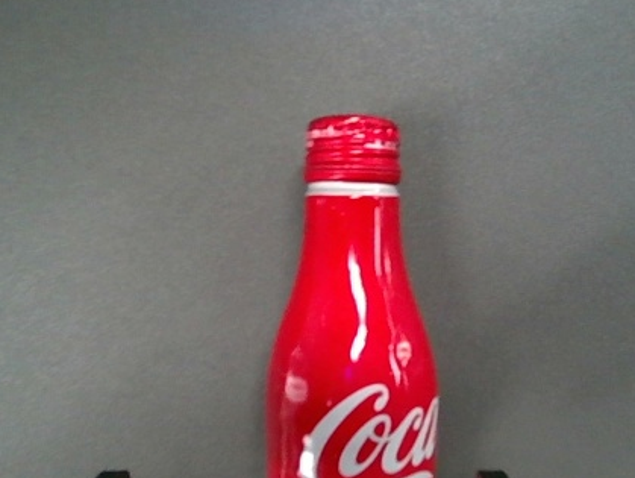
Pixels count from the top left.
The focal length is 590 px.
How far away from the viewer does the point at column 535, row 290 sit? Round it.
Around 19 centimetres

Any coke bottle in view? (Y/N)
Y

